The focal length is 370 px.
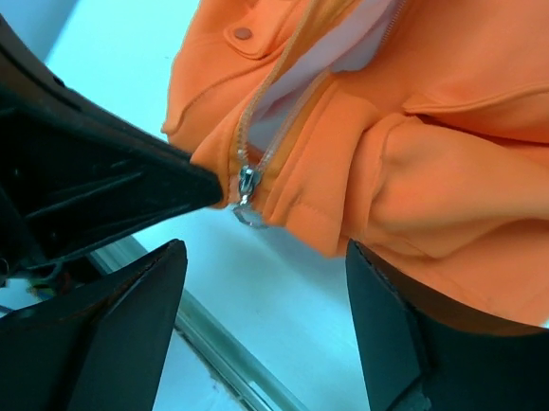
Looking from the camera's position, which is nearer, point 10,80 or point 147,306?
point 147,306

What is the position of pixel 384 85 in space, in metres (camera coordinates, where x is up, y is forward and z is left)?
(0.089, 0.273, -0.081)

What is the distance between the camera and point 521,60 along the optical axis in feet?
0.847

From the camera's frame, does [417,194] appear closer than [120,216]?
No

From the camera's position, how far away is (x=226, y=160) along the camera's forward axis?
0.166 metres

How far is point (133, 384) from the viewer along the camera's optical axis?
0.321 feet

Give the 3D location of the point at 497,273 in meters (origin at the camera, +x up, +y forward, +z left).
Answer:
(-0.047, 0.251, -0.154)

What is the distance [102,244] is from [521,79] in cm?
28.7

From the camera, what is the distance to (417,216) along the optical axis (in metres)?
0.204

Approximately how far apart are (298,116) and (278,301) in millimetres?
217

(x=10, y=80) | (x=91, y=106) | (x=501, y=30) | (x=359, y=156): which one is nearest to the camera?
(x=10, y=80)

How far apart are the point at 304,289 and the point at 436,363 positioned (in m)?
0.280

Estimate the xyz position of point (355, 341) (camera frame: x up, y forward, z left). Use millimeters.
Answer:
(-115, 311, -68)

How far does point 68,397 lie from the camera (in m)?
0.070

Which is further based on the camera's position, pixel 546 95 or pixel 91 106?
pixel 546 95

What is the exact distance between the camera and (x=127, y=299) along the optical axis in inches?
3.68

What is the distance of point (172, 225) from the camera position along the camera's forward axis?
16.67 inches

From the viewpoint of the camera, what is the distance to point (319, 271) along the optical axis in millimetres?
336

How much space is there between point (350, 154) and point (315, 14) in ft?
0.224

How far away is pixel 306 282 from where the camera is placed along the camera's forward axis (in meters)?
0.339

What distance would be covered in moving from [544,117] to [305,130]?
0.161m

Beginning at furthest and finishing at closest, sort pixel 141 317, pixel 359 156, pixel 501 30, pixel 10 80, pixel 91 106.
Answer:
pixel 501 30, pixel 359 156, pixel 91 106, pixel 10 80, pixel 141 317

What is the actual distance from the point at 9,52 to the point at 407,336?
0.163m
